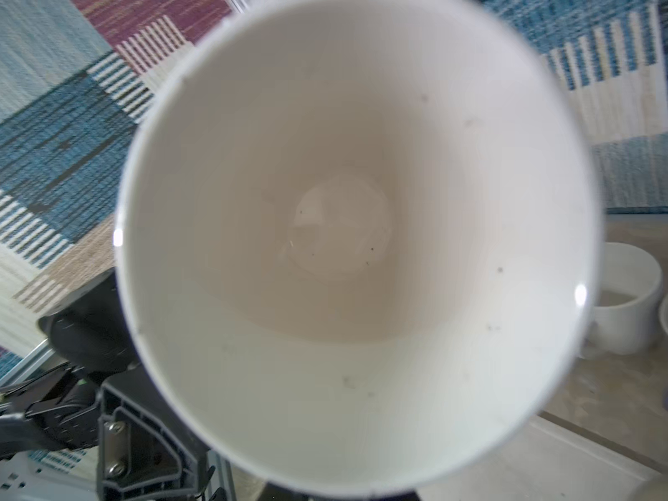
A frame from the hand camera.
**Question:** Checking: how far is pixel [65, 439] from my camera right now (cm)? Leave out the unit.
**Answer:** 26

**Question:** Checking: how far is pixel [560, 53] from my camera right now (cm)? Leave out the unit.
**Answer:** 37

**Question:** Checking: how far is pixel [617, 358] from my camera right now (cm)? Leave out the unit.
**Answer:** 31

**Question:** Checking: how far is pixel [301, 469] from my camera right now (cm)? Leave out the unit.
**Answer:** 6

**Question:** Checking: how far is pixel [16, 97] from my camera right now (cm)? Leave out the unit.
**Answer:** 53

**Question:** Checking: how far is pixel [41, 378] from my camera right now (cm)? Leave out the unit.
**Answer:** 29

